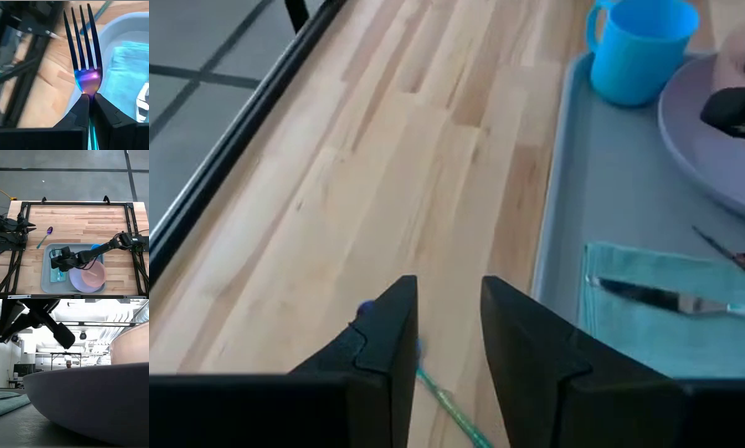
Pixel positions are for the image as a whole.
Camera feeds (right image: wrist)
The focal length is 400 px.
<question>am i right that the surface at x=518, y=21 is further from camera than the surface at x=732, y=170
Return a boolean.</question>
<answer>True</answer>
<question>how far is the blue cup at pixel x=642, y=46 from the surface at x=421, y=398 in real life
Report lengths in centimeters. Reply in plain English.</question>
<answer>~39 centimetres</answer>
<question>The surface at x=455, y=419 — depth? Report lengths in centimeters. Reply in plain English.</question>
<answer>31 centimetres from the camera.</answer>
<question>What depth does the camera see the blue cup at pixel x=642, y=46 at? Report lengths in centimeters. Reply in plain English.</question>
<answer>Estimated at 41 centimetres.</answer>
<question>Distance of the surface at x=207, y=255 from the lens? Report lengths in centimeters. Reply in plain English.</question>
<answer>Depth: 40 centimetres.</answer>
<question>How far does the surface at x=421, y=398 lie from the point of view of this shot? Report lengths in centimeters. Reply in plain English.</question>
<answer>Somewhere near 32 centimetres.</answer>
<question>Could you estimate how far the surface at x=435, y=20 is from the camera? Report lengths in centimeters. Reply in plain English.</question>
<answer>61 centimetres.</answer>
